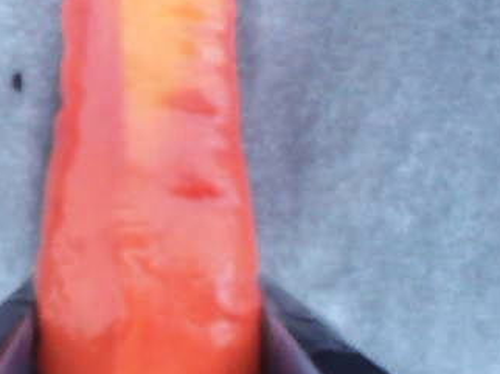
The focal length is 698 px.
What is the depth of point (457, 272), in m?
0.139
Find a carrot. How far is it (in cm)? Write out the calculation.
Pixel: (145, 197)
Opposite edges: (50, 159), (244, 159)
Size in pixels = 244 - 50 = 194 px
Real size: about 3.2 cm
Distance = focal length * real size / size in pixels = 698 * 3.2 / 194 = 11.5 cm
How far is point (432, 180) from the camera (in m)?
0.138
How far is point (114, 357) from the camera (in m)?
0.104
